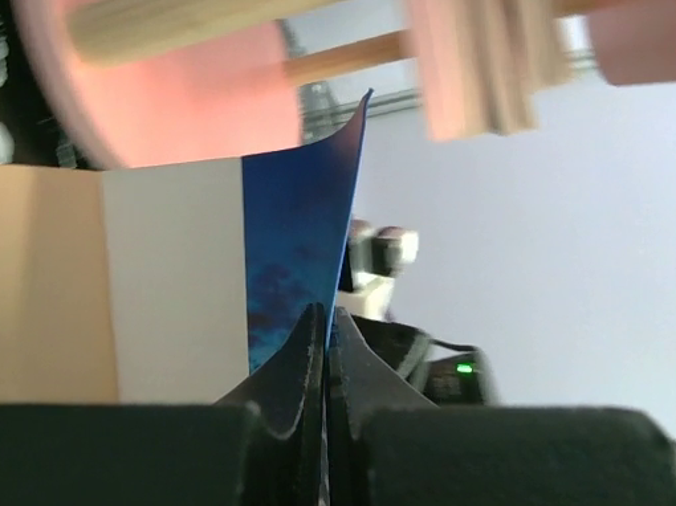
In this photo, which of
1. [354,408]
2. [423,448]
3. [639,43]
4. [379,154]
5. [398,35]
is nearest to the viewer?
[423,448]

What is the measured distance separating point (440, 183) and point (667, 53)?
59.7 centimetres

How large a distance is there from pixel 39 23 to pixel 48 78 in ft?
0.079

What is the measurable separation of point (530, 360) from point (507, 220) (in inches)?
9.69

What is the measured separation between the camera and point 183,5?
218 millimetres

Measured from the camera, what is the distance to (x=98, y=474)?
0.031 m

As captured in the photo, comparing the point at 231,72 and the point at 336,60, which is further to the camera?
the point at 336,60

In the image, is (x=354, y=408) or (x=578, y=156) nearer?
(x=354, y=408)

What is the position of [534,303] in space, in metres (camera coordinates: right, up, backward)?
(0.338, -0.088, -0.887)

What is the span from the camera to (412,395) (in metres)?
0.085

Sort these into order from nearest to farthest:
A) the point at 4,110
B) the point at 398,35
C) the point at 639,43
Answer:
the point at 4,110, the point at 639,43, the point at 398,35

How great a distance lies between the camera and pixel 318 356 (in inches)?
4.03

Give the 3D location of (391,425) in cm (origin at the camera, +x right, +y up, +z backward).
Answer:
(0.4, -1.2, -3.5)

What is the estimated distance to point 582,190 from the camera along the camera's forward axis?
34.95 inches

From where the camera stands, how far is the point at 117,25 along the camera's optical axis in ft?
0.750

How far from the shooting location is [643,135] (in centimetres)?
86.9

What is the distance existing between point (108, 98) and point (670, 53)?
36.5 centimetres

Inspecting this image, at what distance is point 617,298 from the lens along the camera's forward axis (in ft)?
2.798

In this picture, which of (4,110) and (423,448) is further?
(4,110)

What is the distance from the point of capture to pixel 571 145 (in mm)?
901

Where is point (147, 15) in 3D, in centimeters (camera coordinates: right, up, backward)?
(-8.3, 10.4, -22.3)

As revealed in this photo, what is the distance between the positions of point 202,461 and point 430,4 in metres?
0.210

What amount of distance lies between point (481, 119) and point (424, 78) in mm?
116
